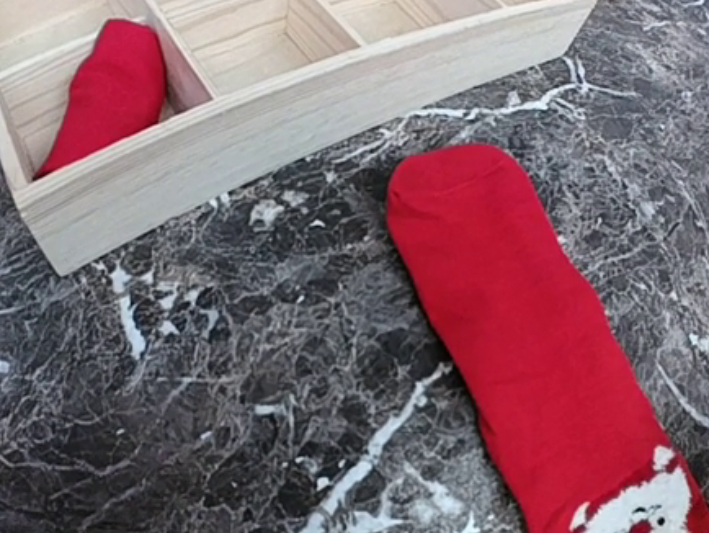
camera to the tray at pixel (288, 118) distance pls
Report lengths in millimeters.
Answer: 217 millimeters.
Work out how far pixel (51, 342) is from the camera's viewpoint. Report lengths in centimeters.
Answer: 19.4 centimeters.
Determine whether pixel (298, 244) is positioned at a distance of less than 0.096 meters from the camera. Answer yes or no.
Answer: No.
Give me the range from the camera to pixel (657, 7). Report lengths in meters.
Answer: 0.391 meters.
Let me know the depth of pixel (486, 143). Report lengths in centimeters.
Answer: 27.6 centimeters.
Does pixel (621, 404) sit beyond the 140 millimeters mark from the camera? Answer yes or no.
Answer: Yes.
